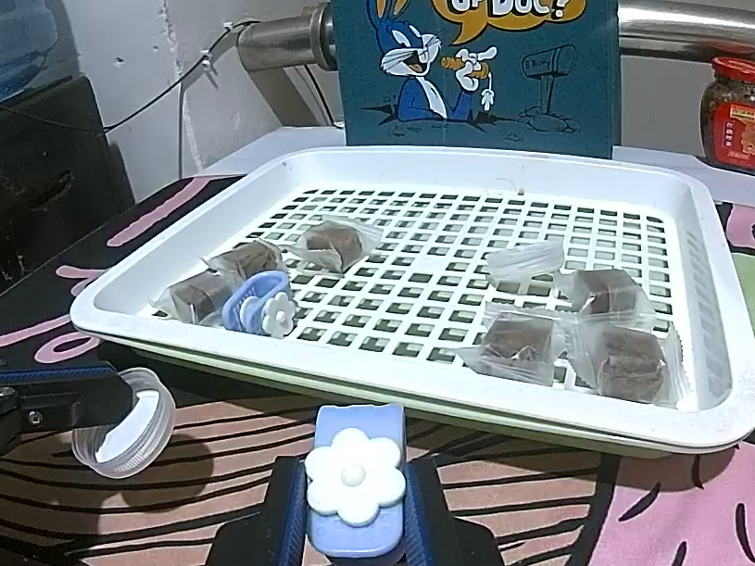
Relative to the white flower near (353,472), does the red jar belong to the background or the foreground of the shot? -> the background
If the image is read out row by row starting from the top, is the red jar reached before the white flower near (353,472)? -> yes
Of the two upright gridlines in a rule-of-thirds overlay, which one, left or right, is more distant from the red jar? -> left
A tally swapped the sizes of the two items. Which item, the red jar or the white flower near (353,472), did it record as the small one? -> the red jar
Which way should I push the red jar to get it closer to the white flower near (353,472): right or left, from the camera's view? -> left
Which item needs only a narrow doorway for the arm to carry it through, the red jar or the white flower near (353,472)? -> the white flower
